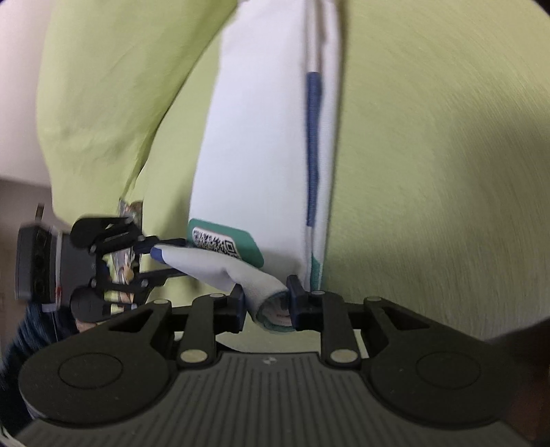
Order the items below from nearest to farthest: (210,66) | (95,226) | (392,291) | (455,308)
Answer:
(455,308)
(392,291)
(95,226)
(210,66)

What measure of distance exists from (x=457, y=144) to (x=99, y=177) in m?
1.052

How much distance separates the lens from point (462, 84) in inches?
4.23

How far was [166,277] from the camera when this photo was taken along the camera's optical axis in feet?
0.835

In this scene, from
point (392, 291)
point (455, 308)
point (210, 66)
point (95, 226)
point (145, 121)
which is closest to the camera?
point (455, 308)

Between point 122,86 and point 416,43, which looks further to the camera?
point 122,86

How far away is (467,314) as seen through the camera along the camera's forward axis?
10.4 centimetres

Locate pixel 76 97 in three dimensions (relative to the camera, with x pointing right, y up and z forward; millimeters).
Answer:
(-510, 336, 470)

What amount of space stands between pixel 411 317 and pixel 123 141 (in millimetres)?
822

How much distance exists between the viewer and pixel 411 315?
0.071 m

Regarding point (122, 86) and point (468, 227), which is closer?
point (468, 227)

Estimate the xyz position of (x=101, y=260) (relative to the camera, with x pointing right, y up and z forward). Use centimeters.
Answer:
(-19.2, -4.2, 24.5)

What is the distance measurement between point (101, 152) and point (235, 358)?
88.6 centimetres

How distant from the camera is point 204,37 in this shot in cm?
40.8

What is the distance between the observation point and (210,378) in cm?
4.8

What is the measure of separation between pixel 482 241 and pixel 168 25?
1.884ft

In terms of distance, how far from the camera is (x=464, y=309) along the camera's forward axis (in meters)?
0.106

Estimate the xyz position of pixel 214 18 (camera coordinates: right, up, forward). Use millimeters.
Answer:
(-107, 404, 373)

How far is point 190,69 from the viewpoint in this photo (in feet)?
1.560

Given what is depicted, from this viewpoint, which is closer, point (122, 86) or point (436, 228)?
point (436, 228)

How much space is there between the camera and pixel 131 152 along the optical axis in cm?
71.0

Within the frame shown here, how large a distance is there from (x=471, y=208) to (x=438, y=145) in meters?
0.043

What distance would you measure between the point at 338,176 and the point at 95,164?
902 millimetres
